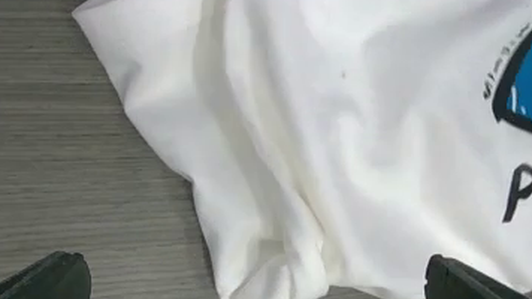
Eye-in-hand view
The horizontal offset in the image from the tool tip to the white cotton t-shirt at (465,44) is 3.5 inches to the right.
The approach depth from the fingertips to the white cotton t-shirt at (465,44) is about 5.1 inches.
